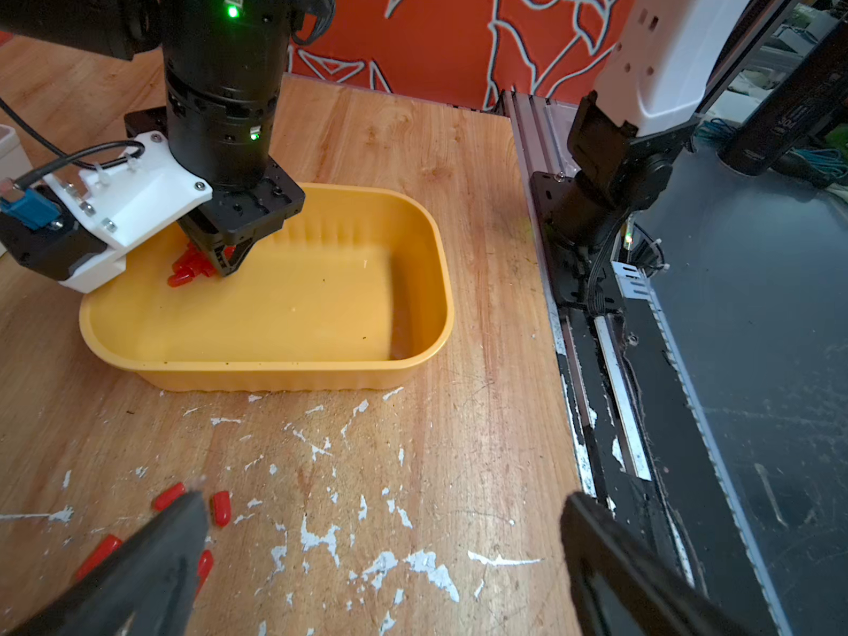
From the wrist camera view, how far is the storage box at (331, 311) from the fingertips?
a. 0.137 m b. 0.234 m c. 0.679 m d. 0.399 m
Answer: b
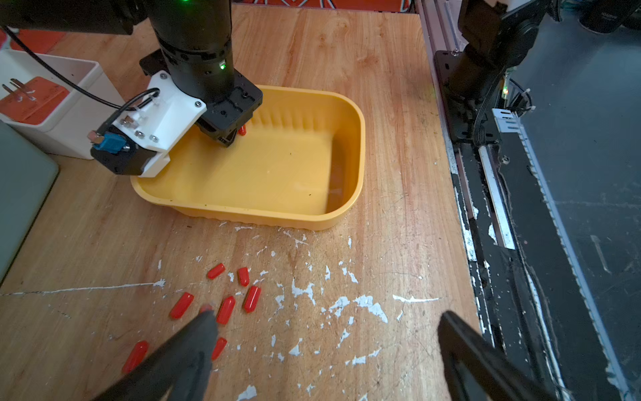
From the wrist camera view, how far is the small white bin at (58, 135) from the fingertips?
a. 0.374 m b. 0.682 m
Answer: a
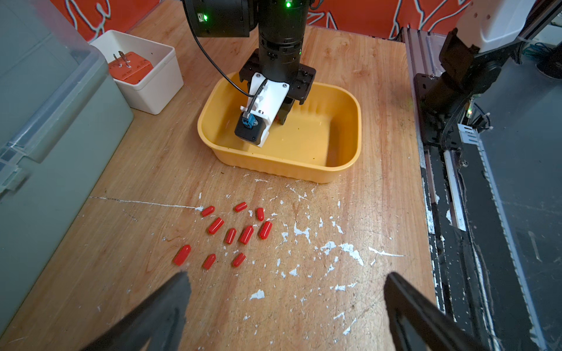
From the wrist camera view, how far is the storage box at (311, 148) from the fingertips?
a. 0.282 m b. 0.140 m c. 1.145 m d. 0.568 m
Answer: a
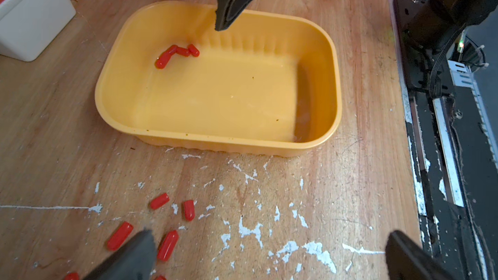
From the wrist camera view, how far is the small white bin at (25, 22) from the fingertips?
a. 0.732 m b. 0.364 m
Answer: b
